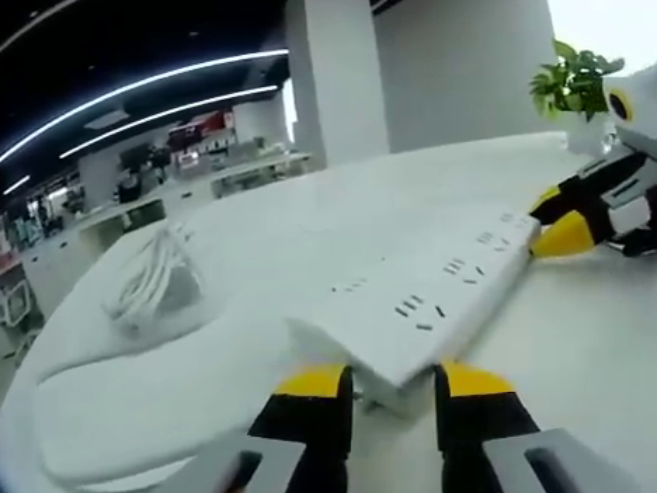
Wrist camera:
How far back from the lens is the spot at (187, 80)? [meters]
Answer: 4.065 meters.
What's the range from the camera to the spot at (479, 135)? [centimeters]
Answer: 243.8 centimeters.
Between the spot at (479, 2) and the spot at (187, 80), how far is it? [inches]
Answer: 175.9 inches.
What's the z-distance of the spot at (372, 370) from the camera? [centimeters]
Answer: 10.4 centimeters.
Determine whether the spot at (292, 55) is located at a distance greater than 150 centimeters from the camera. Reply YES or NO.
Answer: YES.
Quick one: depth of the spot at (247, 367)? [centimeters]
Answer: 16.9 centimeters.
